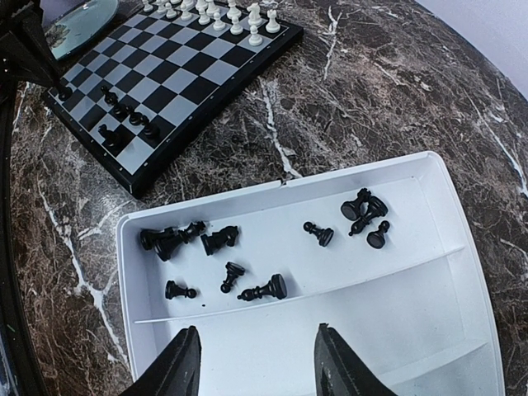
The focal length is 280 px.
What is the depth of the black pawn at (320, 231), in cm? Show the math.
True size ≈ 2.1 cm
Edge pixels: (311, 222), (329, 241)
Size in pixels = √((329 - 311)² + (241 - 222)²) = 26 px
Depth = focal length · true size / size in pixels = 280 · 2.1 / 26 = 22.6 cm
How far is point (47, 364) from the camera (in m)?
0.20
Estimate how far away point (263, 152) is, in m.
0.26
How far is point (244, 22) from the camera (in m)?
0.32
